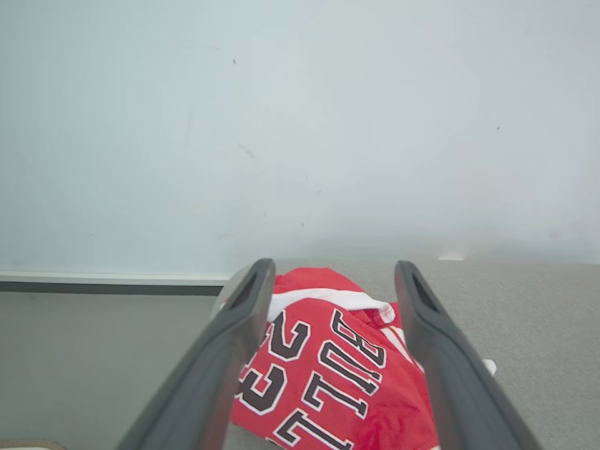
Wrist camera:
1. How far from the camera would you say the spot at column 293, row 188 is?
It's 26.5 inches away.
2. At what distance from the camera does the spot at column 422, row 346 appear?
Close to 2.9 inches.
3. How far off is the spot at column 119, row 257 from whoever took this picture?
Close to 31.5 inches.
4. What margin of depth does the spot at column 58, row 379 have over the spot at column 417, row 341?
Around 24.0 inches deeper.
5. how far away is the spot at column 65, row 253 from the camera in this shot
The spot at column 65, row 253 sits about 31.6 inches away.
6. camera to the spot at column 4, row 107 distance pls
Roughly 24.5 inches.
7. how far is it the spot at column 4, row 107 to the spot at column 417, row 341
Close to 32.8 inches.
